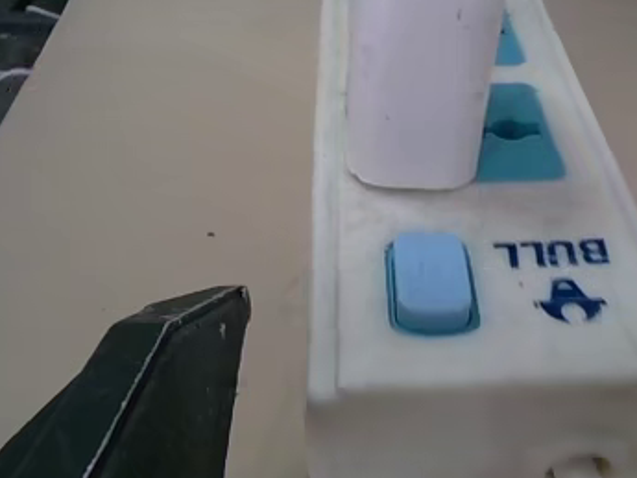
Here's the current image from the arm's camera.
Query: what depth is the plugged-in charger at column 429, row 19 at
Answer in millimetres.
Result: The depth is 106 millimetres.
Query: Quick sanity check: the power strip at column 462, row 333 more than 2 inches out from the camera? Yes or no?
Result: Yes.
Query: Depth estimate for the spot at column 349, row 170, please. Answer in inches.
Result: I'd estimate 5.1 inches.
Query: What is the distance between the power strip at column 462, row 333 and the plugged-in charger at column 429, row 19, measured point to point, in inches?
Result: I'd say 1.8 inches.
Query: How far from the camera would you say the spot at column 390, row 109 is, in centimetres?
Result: The spot at column 390, row 109 sits about 11.6 centimetres away.
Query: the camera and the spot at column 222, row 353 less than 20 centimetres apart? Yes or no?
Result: Yes.
